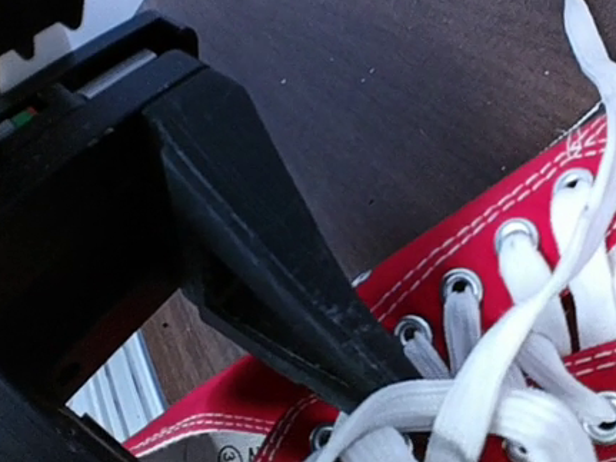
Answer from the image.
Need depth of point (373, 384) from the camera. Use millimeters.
Approx. 82 millimeters
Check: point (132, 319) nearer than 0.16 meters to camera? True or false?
True
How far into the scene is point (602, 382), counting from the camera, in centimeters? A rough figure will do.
Approx. 7 centimeters
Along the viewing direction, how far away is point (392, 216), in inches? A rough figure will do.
Approx. 7 inches
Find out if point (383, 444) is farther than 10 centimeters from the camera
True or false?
False
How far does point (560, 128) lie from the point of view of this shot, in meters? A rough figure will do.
Approx. 0.13 meters
